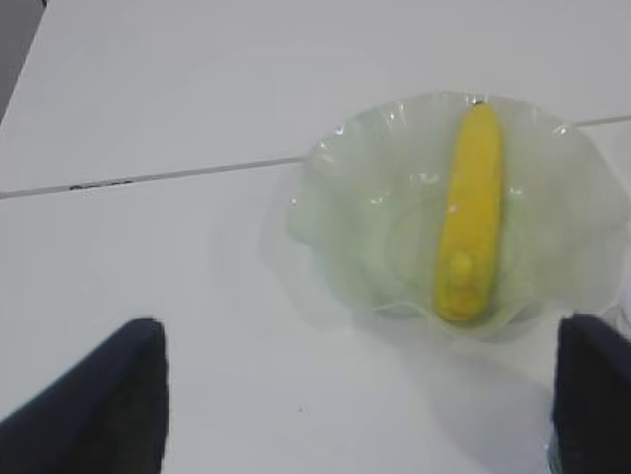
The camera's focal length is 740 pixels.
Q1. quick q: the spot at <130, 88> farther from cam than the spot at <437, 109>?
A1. yes

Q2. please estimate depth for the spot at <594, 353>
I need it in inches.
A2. ~4.0 inches

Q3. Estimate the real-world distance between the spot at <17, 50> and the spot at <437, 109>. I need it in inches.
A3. ~34.3 inches

